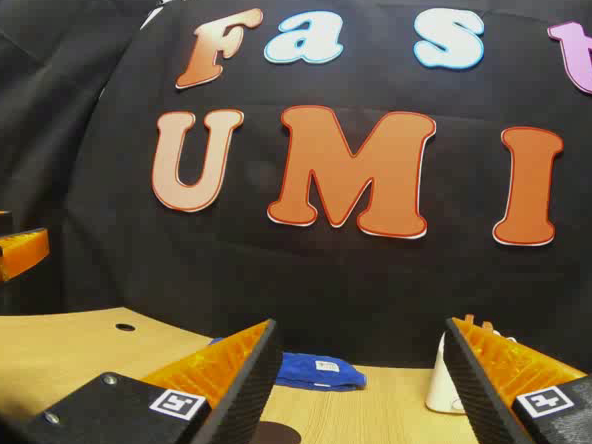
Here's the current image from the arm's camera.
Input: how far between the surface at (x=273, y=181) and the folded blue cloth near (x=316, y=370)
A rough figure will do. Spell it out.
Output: four hundred thirty-seven millimetres
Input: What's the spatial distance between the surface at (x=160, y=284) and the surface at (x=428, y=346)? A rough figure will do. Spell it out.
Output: six hundred twenty-five millimetres
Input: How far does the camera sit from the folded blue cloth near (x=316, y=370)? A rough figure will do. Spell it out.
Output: five hundred fifty millimetres
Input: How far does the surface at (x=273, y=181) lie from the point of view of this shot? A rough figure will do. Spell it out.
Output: six hundred fifty-eight millimetres
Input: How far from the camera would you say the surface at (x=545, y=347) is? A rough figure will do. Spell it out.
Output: four hundred fifty-nine millimetres
